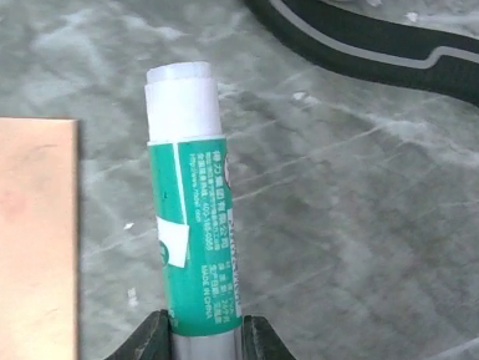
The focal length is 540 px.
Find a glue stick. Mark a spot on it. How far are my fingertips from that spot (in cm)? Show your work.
Where the fingertips would meet: at (210, 328), depth ≈ 14.9 cm
Glue stick: at (187, 138), depth ≈ 12.6 cm
Ahead = object depth − fingertip depth = 12.6 − 14.9 = -2.3 cm
Right of the fingertips ≈ -0.5 cm
Down from the fingertips ≈ -4.7 cm
Straight-line distance = √(ahead² + right² + down²) = √((-2.3)² + (-0.5)² + (-4.7)²) = 5.3 cm
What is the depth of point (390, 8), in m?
0.17
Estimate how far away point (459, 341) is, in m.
0.18
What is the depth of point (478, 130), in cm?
17.5
